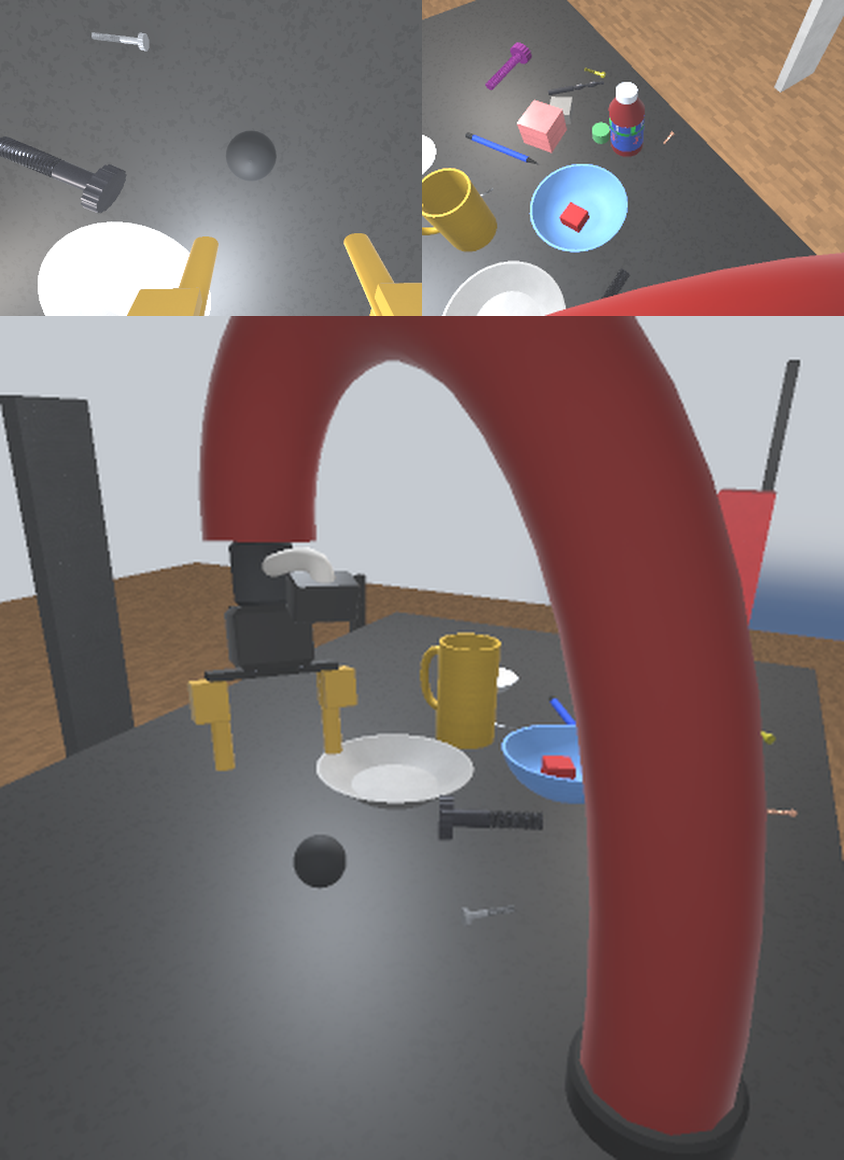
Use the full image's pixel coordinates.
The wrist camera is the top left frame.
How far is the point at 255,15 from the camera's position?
0.193 meters

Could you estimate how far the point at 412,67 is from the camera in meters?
0.176

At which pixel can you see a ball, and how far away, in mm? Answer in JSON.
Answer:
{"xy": [251, 155], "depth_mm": 176}

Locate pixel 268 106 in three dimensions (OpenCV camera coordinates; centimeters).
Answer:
(5.0, -4.3, 20.5)

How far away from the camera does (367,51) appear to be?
0.181 metres

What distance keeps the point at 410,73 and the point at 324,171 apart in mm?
105

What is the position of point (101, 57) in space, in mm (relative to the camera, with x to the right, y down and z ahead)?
(-80, -78, 223)

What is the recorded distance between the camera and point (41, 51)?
0.231 meters

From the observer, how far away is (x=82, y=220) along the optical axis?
0.259 m

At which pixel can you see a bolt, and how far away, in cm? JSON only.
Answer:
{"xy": [67, 172], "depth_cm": 22.0}

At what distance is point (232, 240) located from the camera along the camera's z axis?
0.236 metres

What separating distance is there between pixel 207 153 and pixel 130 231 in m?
0.093

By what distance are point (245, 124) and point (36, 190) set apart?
0.194 m

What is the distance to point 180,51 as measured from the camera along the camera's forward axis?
0.690 ft

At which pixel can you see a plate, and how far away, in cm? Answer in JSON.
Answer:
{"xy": [105, 279], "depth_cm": 26.4}

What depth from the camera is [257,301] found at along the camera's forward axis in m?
0.245
